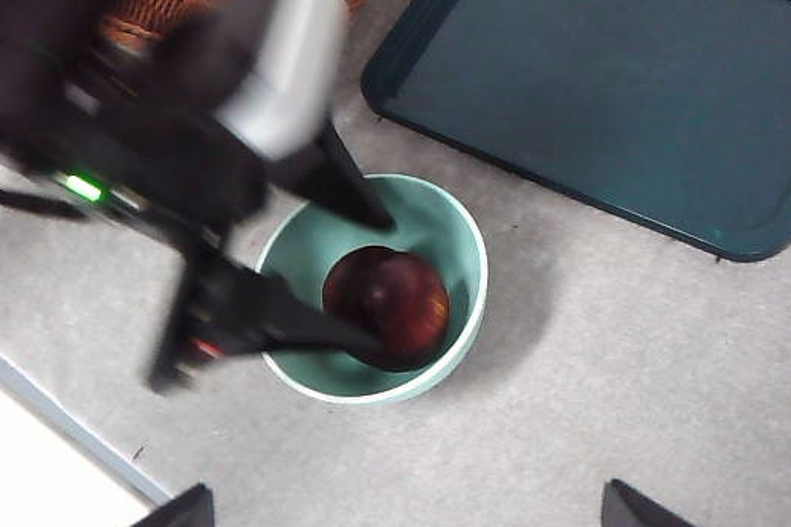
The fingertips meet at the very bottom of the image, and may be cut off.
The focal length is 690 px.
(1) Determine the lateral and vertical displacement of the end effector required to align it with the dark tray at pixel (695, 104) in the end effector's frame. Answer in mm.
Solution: 154 millimetres right and 55 millimetres up
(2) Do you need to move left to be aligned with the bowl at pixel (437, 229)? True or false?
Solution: False
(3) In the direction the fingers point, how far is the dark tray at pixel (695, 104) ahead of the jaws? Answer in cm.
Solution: 29 centimetres
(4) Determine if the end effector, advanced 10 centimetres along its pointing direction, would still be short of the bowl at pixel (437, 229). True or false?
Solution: True
